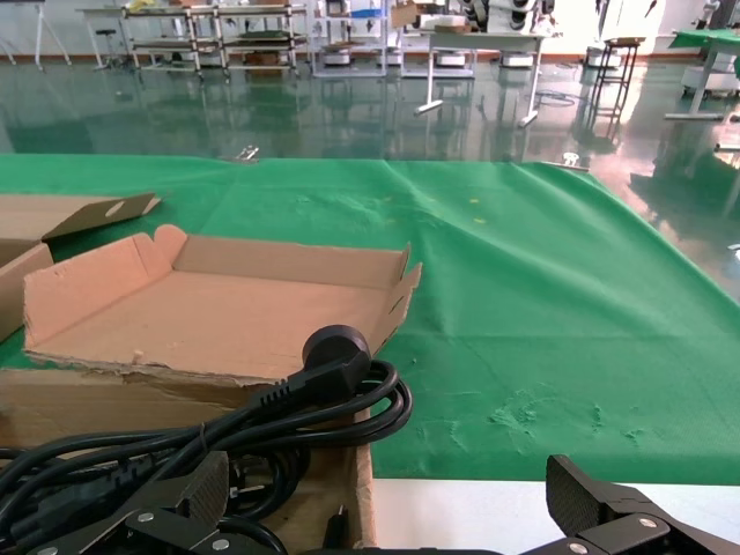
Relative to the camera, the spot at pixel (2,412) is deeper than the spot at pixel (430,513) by 47 mm.
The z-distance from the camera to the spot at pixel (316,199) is 600 mm.
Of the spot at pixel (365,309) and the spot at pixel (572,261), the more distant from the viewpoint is the spot at pixel (572,261).
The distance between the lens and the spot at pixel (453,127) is 3422 mm.
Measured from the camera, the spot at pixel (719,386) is 310 mm away.
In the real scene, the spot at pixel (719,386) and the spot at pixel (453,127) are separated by 3365 mm, point to point.
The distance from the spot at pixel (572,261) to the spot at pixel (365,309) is 227 mm.
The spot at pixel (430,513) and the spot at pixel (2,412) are 272 mm apart.
